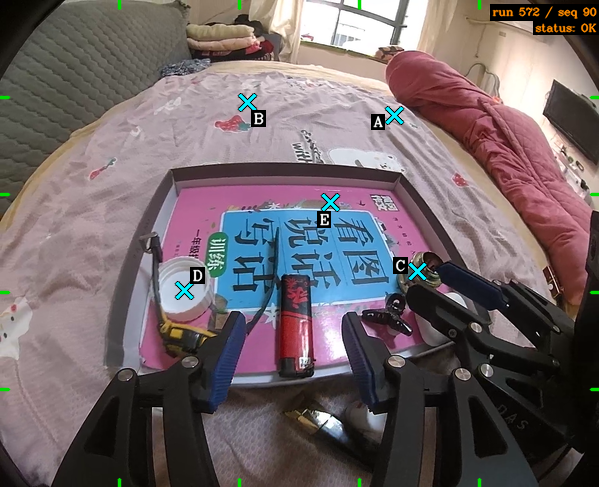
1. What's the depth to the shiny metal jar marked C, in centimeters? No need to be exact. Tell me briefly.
About 18 cm.
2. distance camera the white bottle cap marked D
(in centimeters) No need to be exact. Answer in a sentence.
It's roughly 16 cm from the lens.
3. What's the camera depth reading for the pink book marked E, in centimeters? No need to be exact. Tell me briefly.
Maybe 26 cm.
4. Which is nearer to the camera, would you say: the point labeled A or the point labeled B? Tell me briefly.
Should be the point labeled B.
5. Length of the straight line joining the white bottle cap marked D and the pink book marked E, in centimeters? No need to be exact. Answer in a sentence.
I'd say 19 cm.
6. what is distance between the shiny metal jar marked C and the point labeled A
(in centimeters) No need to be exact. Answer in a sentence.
I'd say 63 cm.
